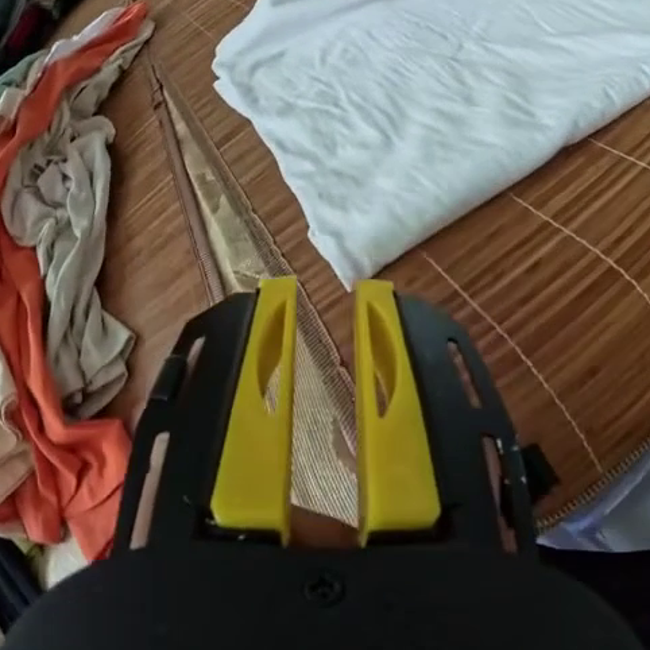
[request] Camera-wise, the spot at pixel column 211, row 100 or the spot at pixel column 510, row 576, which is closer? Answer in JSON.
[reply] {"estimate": "spot at pixel column 510, row 576"}
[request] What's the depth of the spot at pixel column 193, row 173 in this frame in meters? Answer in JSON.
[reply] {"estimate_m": 0.319}
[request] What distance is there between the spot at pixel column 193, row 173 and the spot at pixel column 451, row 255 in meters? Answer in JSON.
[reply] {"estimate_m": 0.250}
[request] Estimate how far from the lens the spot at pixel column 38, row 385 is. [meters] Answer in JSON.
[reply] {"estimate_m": 0.245}
